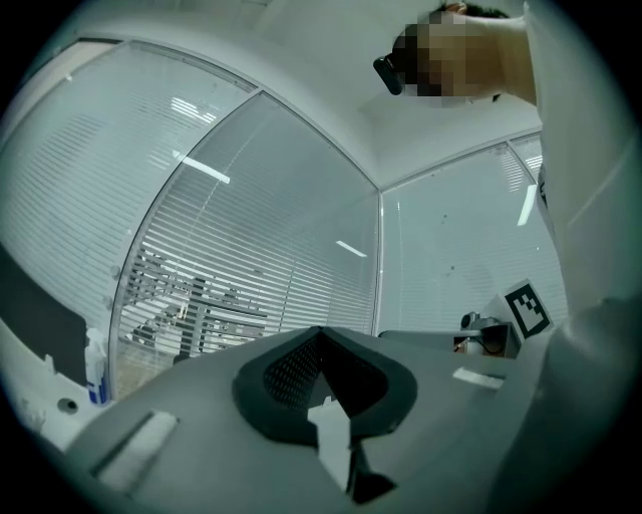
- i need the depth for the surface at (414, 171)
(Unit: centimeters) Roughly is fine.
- Close to 114 cm.
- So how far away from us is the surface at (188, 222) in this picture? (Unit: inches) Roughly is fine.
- 17 in or so.
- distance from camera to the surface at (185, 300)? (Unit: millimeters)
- Depth: 383 mm.
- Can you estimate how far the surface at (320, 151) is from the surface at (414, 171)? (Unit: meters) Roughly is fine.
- My estimate is 0.87 m.
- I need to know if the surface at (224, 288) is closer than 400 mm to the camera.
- no
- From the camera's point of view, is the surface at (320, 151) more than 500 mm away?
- yes
